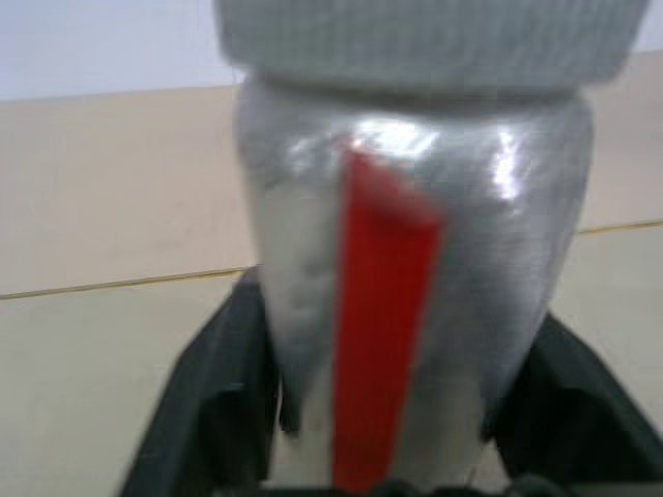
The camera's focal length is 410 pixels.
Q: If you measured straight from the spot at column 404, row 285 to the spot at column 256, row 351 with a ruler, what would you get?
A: ~1.0 in.
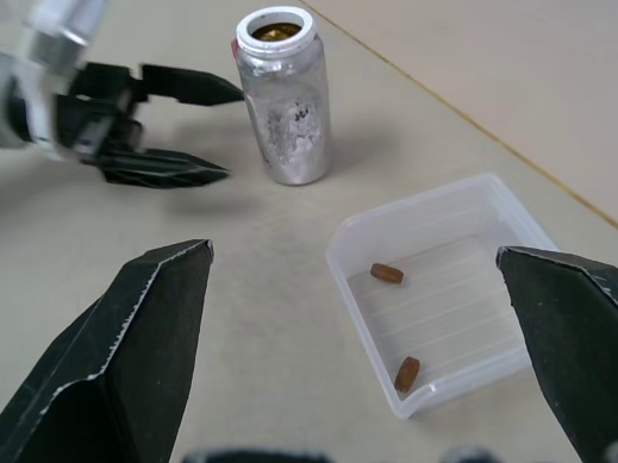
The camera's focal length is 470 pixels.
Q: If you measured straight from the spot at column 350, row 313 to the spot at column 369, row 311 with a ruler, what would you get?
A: ~0.5 in.
